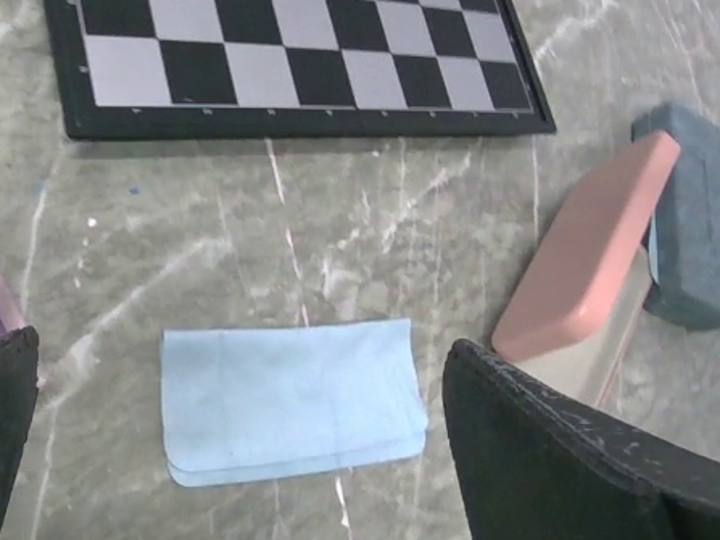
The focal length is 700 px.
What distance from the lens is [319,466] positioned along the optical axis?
0.328 meters

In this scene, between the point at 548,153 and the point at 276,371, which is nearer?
the point at 276,371

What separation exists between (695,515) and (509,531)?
0.163 ft

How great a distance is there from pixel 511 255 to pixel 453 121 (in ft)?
0.296

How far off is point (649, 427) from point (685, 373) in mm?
60

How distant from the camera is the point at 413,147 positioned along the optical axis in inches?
16.84

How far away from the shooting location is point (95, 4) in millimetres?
311

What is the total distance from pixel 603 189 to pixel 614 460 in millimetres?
359

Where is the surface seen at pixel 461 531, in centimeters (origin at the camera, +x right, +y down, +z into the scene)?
(5.0, 13.3, 36.3)

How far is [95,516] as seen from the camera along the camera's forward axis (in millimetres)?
267

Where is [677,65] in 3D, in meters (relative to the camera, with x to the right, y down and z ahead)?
(0.269, -0.176, 0.634)

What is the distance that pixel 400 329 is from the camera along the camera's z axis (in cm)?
37.4

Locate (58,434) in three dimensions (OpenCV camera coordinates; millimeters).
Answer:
(-122, 67, 268)

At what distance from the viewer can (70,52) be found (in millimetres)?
297

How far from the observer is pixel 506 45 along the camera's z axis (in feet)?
1.552

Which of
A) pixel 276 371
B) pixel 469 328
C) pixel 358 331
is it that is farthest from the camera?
pixel 469 328

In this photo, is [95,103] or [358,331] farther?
[358,331]

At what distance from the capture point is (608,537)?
0.082 metres

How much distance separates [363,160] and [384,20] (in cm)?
8.7

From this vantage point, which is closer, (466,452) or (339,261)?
(466,452)

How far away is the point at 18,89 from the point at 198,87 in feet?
0.274

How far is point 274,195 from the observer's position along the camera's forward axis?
36.0 cm

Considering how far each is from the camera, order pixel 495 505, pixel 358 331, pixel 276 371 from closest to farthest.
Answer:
pixel 495 505, pixel 276 371, pixel 358 331
